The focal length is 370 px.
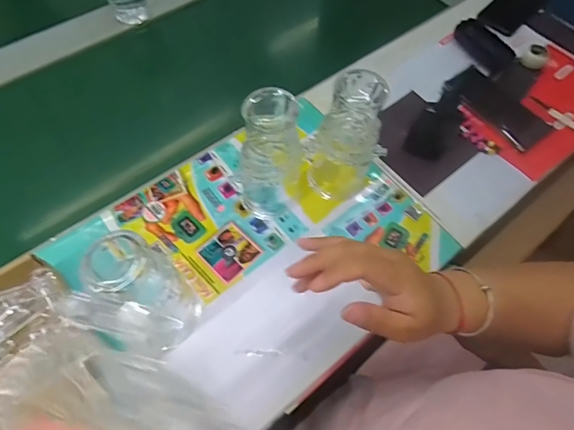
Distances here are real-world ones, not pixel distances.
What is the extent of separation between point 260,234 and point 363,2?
0.790 m

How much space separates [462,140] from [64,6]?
164.0cm

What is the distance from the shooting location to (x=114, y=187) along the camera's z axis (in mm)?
1101

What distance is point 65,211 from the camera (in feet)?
3.789

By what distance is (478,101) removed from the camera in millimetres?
652

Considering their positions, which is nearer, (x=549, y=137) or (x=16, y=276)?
(x=16, y=276)

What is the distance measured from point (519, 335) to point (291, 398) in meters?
0.238

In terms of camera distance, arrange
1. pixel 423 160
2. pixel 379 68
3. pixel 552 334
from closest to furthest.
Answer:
pixel 552 334 → pixel 423 160 → pixel 379 68

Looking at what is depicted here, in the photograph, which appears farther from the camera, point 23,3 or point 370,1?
point 23,3

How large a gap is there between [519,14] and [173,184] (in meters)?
0.666

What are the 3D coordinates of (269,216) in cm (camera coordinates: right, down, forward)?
(-2.3, 0.2, 49.8)

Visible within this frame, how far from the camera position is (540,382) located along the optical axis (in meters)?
0.272

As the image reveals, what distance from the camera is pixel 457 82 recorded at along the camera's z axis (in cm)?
66.4

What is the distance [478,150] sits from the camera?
1.822 ft

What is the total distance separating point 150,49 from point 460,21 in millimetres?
589

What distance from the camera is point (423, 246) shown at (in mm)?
483

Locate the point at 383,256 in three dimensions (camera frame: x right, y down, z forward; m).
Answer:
(0.073, 0.032, 0.282)

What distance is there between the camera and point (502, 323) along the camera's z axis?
14.38 inches

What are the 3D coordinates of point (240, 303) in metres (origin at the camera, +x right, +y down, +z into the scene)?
(-0.055, 0.104, 0.441)

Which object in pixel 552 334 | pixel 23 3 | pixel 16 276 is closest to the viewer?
pixel 552 334

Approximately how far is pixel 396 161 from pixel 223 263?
30.0 centimetres

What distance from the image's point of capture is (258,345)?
42.3 cm

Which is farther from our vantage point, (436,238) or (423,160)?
(423,160)
